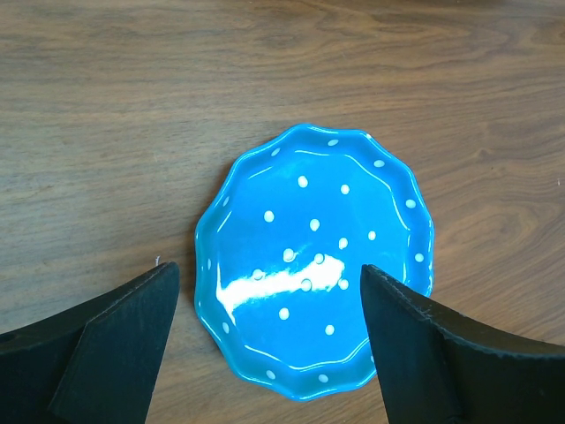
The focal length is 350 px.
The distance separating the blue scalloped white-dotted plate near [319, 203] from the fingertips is 11.9 centimeters.
